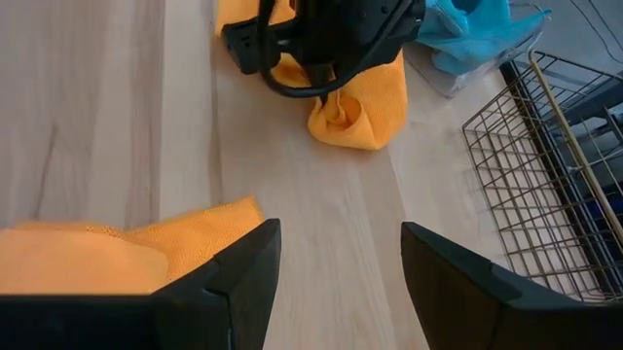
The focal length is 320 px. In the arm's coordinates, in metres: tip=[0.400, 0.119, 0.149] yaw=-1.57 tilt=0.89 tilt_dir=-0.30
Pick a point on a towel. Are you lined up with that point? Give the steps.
Towel: pixel (360, 118)
Where the gripper would land if lowered straight down: (257, 288)
Error right in the picture ≈ 0.078 m
Error up in the picture ≈ 0.153 m
Picture right, in the arm's axes = (cos(yaw), sin(yaw)) = (cos(-1.57), sin(-1.57)) = (0.001, -1.000)
Picture up, in the arm's axes = (-sin(yaw), cos(yaw)) = (1.000, 0.001)
Move = error right × picture right + error up × picture up = 0.078 × (0.001, -1.000) + 0.153 × (1.000, 0.001) = (0.153, -0.078) m
Target = tip + move = (0.400, 0.119) + (0.153, -0.078) = (0.553, 0.041) m
Length of the move = √(0.153² + (-0.078)²) = 0.172 m
Lined up (within 0.02 m)? 0.172 ≥ 0.02, so no
